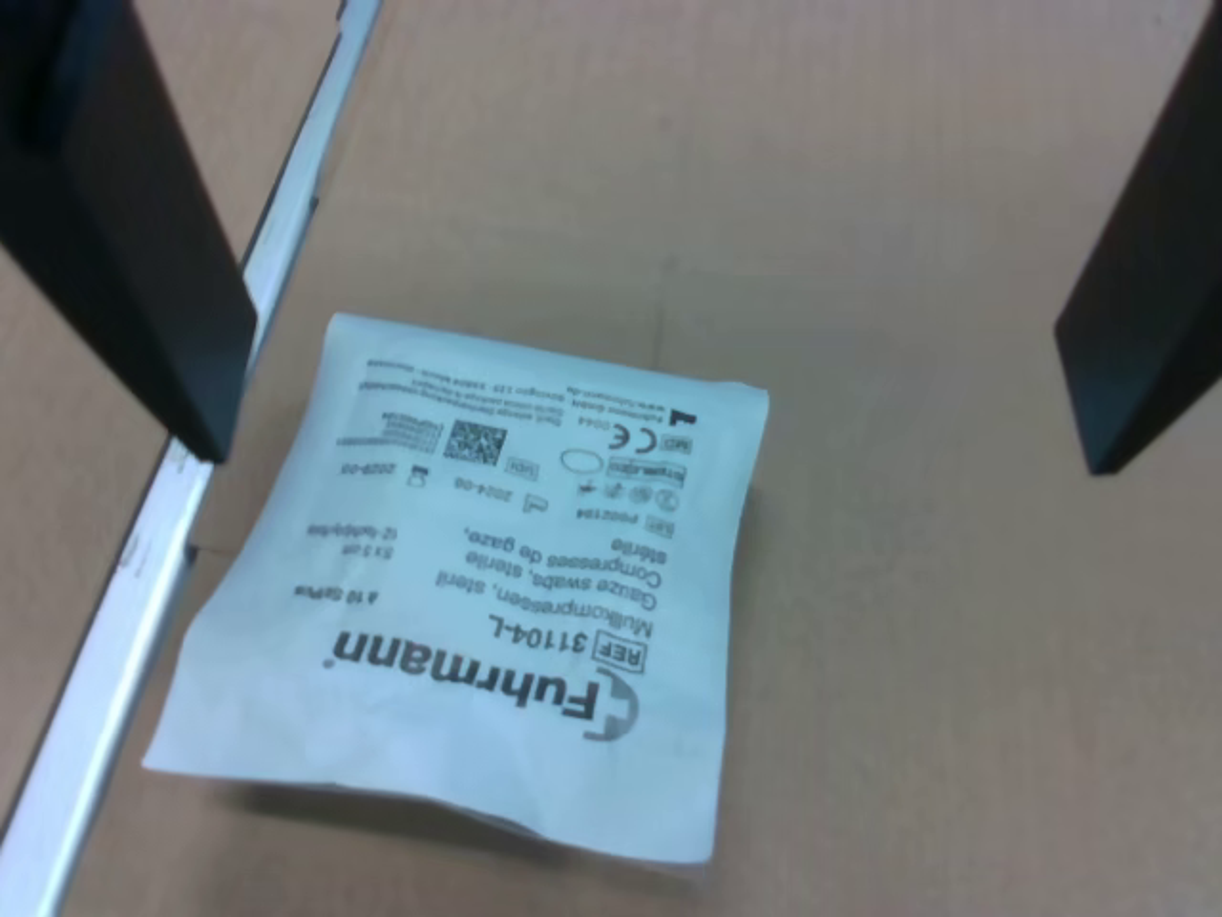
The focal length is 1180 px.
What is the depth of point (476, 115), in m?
0.260
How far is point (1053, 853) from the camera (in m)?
0.185
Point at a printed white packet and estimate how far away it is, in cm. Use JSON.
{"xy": [468, 612], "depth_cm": 16.0}
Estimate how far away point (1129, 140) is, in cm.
27.8
